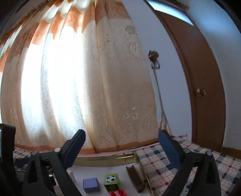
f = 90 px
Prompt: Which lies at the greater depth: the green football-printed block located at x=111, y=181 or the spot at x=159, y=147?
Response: The spot at x=159, y=147

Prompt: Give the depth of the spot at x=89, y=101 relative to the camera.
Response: 37.8 cm

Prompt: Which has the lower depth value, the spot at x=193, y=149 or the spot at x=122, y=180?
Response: The spot at x=122, y=180

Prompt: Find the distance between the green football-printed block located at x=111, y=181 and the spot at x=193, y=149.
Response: 30.0 cm

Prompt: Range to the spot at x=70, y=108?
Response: 34.7 cm

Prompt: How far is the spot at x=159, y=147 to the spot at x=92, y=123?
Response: 30.8 cm

